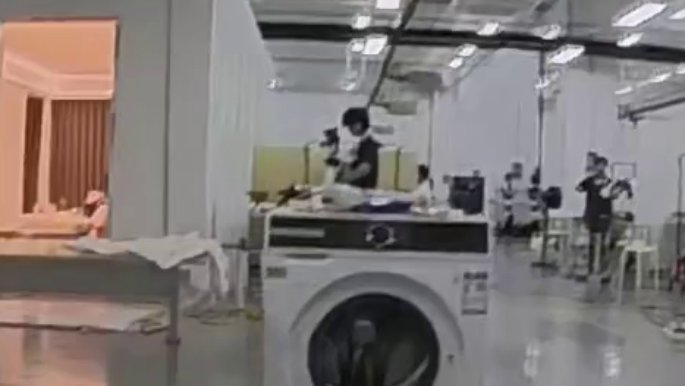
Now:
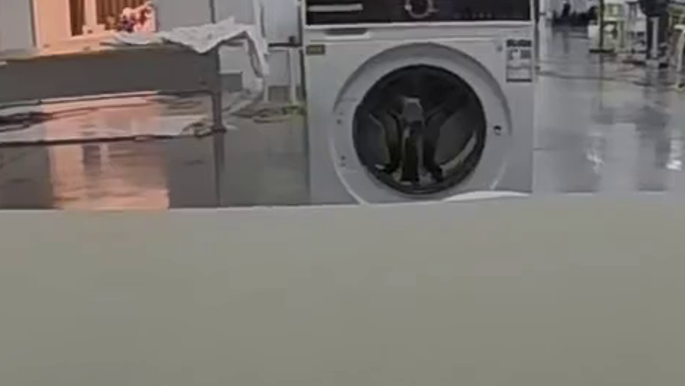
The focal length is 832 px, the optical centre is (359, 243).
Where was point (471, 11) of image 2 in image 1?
[430, 242]
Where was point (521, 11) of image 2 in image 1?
[478, 244]
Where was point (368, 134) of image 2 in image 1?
[321, 354]
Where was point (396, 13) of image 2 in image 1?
[357, 242]
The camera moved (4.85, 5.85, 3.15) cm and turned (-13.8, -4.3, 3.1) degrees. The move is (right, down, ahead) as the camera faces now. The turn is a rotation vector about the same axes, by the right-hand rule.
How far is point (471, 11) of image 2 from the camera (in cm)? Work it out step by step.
Same point in image 1: (430, 242)
Lens distortion: too large to triangulate
Estimated depth ≈ 205.0 cm
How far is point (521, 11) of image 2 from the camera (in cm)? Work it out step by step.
Same point in image 1: (478, 244)
Lens distortion: too large to triangulate
Estimated depth ≈ 205.6 cm
